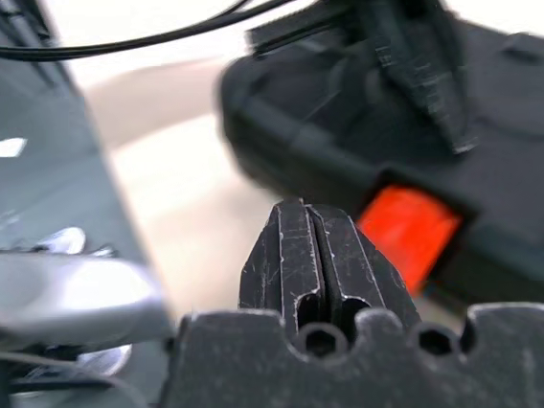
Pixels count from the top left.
Question: closer to camera: the spot at x=290, y=78 or the spot at x=63, y=277?
[A] the spot at x=290, y=78
[B] the spot at x=63, y=277
Answer: [A] the spot at x=290, y=78

Question: closer to camera: the spot at x=329, y=262 or the spot at x=423, y=109?
[A] the spot at x=329, y=262
[B] the spot at x=423, y=109
Answer: [A] the spot at x=329, y=262

Question: closer to camera: the spot at x=144, y=300 or the spot at x=329, y=215?
[A] the spot at x=329, y=215
[B] the spot at x=144, y=300
Answer: [A] the spot at x=329, y=215

Question: Checking: how far is the spot at x=138, y=74 from my camera right now?
[A] 11.3 inches
[B] 7.1 inches
Answer: [A] 11.3 inches

Question: Now find how far the spot at x=63, y=277 is from the spot at x=423, y=109.
[A] 20.1 inches
[B] 46.4 inches
[C] 13.2 inches
[D] 30.5 inches
Answer: [C] 13.2 inches

Question: In three-dimensional space, how far apart are the spot at x=329, y=262 and the spot at x=144, y=300?
[A] 14.8 inches
[B] 25.8 inches
Answer: [A] 14.8 inches

